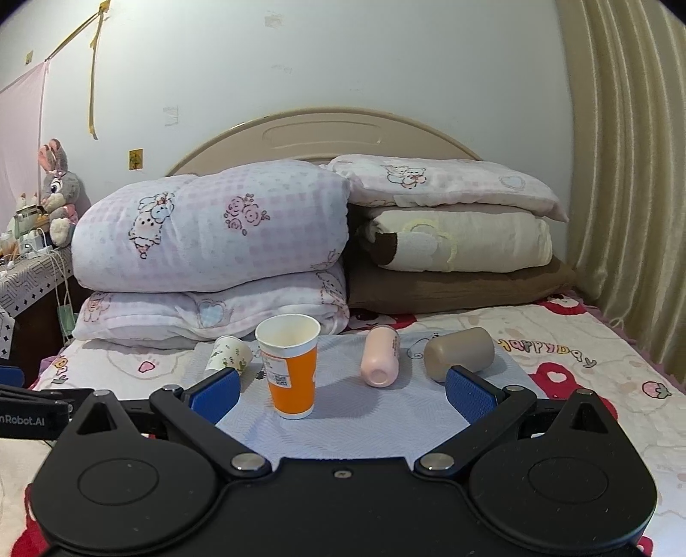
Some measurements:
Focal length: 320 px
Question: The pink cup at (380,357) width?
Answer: Just about 2.3 in.

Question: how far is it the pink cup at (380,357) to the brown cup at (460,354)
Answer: It comes to 5.0 in.

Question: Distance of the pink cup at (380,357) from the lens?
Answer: 19.3 in.

